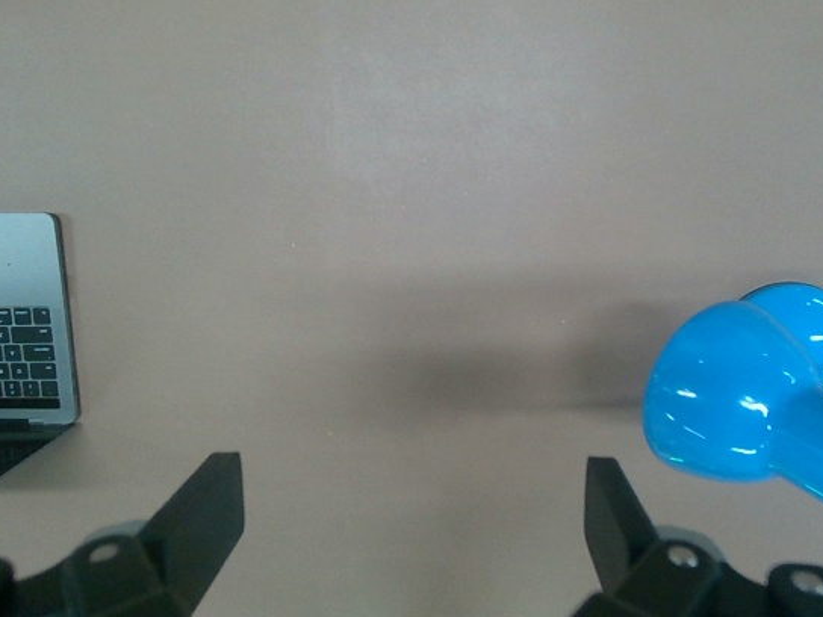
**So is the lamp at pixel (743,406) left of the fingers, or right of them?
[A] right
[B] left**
A

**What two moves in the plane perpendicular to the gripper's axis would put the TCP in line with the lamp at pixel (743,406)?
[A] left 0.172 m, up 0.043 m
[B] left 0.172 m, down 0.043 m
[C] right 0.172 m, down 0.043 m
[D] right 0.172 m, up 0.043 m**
C

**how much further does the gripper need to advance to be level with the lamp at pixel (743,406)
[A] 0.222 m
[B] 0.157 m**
B

